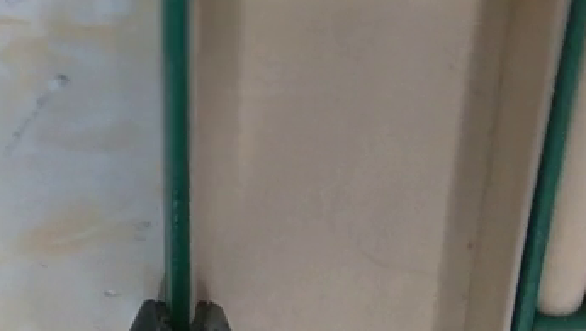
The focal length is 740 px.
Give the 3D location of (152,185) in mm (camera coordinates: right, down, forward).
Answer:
(-28, 4, 144)

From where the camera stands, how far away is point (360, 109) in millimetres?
147

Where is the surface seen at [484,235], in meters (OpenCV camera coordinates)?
(0.039, 0.015, 0.159)

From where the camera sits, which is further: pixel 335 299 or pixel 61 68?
pixel 335 299

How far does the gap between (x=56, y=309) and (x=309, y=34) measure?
0.248ft

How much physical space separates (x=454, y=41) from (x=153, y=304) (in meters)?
0.076

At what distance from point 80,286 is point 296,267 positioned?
4.5 cm

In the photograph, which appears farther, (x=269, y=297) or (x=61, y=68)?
(x=269, y=297)

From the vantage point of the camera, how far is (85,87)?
13.6 centimetres

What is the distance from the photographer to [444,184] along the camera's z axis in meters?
0.156

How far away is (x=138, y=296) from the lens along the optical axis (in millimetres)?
151

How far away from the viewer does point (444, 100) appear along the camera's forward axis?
151mm

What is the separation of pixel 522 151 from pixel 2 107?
0.329ft

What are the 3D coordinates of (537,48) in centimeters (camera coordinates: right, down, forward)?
(4.4, -2.1, 14.5)

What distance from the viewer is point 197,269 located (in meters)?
0.149

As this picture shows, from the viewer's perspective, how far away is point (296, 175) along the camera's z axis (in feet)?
0.486

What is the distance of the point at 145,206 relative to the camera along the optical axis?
0.476ft

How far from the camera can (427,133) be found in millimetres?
152

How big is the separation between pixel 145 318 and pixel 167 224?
0.092ft

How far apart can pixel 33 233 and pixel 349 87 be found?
2.70 inches
